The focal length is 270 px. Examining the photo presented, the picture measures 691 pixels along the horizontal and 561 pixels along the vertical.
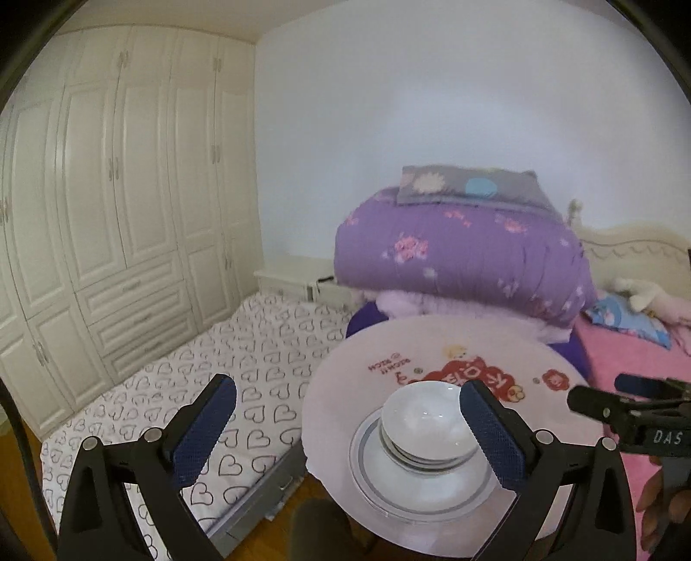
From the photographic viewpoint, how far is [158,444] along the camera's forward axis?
61 millimetres

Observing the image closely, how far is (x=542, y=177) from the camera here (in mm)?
840

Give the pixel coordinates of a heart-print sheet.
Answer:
(242, 367)

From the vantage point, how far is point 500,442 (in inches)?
2.82

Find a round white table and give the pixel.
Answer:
[432, 350]

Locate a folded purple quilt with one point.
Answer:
[467,255]
